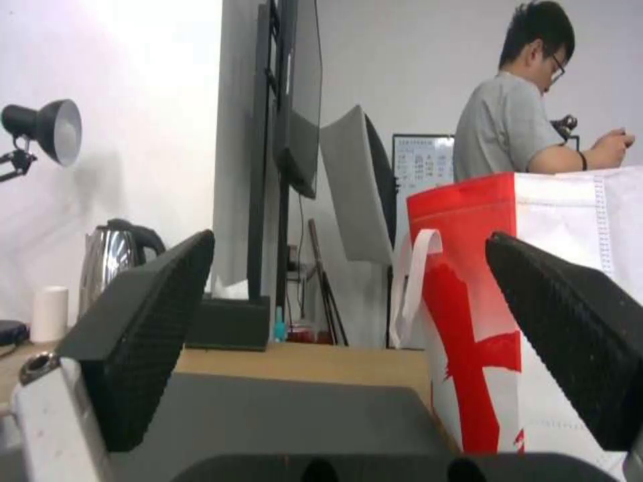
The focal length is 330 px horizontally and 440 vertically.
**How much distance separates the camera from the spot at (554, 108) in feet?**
The estimated depth of the spot at (554, 108) from the camera is 9 feet.

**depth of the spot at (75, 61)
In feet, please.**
From the viewpoint of this photo, the spot at (75, 61) is 3 feet away.

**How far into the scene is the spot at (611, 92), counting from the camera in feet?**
The z-distance from the camera to the spot at (611, 92) is 9 feet.

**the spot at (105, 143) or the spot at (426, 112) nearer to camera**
Of the spot at (105, 143) and the spot at (426, 112), the shallower in depth is the spot at (105, 143).

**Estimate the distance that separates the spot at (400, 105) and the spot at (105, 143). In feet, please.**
The distance from the spot at (400, 105) to the spot at (105, 143) is 8 feet.

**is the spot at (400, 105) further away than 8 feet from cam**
Yep.

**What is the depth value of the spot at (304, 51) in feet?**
The z-distance from the camera to the spot at (304, 51) is 3 feet.

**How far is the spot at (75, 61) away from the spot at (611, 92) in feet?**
Taking depth into account, the spot at (75, 61) and the spot at (611, 92) are 12 feet apart.

